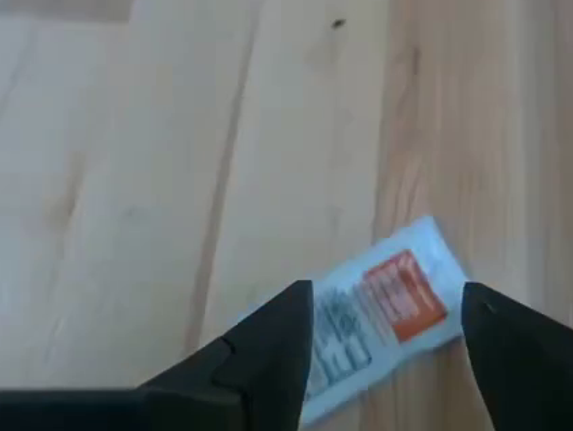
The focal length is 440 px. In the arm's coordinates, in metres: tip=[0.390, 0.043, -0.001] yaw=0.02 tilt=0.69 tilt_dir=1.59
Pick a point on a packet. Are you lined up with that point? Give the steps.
Packet: pixel (387, 298)
Going straight down, the gripper lands at: (388, 303)
Error right in the picture ≈ 0.000 m
Error up in the picture ≈ 0.002 m
Picture right, in the arm's axes = (cos(yaw), sin(yaw)) = (cos(0.02), sin(0.02)) = (1.000, 0.020)
Picture up, in the arm's axes = (-sin(yaw), cos(yaw)) = (-0.020, 1.000)
Move = error right * picture right + error up * picture up = 0.000 * (1.000, 0.020) + 0.002 * (-0.020, 1.000) = (0.000, 0.002) m
New position = tip + move = (0.390, 0.043) + (0.000, 0.002) = (0.390, 0.045) m
Distance to move = sqrt(0.000^2 + 0.002^2) = 0.002 m
Lined up (within 0.02 m)? 0.002 < 0.02, so yes
